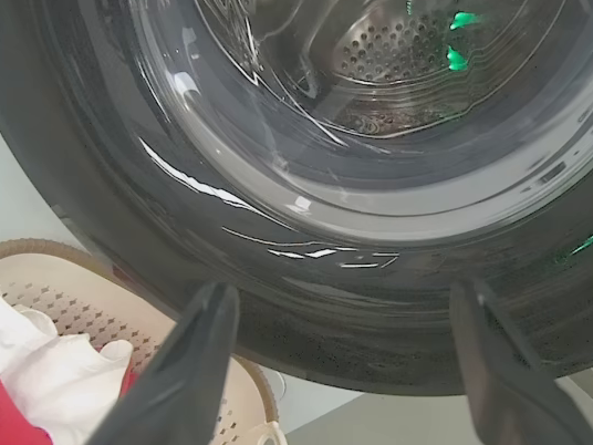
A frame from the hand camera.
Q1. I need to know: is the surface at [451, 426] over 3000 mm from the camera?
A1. No.

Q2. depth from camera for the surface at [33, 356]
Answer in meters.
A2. ~0.446 m.

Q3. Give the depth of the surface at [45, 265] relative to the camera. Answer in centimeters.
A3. ~49.5 cm.

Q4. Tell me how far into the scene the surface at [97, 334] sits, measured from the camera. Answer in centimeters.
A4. ~52.1 cm.

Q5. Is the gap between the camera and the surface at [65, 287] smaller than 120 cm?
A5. Yes.

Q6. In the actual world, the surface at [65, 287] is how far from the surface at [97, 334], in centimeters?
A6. ~5.5 cm.

